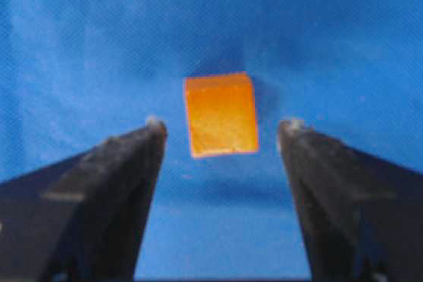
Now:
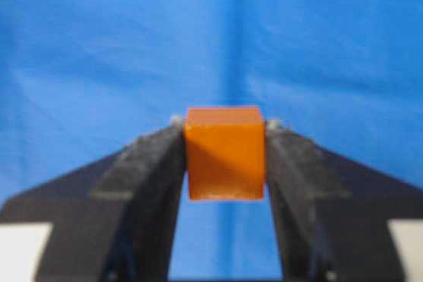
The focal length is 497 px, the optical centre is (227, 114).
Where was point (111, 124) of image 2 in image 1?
out of view
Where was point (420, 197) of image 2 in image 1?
on the gripper
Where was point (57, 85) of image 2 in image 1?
out of view
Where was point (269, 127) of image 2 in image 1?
moved
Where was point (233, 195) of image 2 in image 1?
moved
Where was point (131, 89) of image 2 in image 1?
out of view
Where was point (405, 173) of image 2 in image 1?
out of view
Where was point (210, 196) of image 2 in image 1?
moved
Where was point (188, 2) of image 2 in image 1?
out of view
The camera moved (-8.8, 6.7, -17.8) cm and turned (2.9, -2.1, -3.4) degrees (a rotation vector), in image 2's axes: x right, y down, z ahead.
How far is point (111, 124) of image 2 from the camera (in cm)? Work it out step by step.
In image 1: out of view, so can't triangulate
Depth ≈ 39.1 cm
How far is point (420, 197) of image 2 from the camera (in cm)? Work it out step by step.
In image 1: it moves with the camera, so can't triangulate
Depth ≈ 8.4 cm
